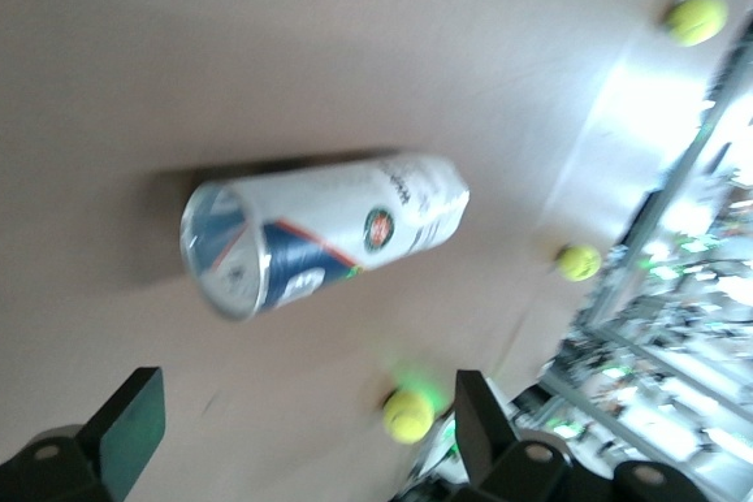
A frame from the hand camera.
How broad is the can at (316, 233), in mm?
70 mm
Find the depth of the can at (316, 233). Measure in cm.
28.3 cm
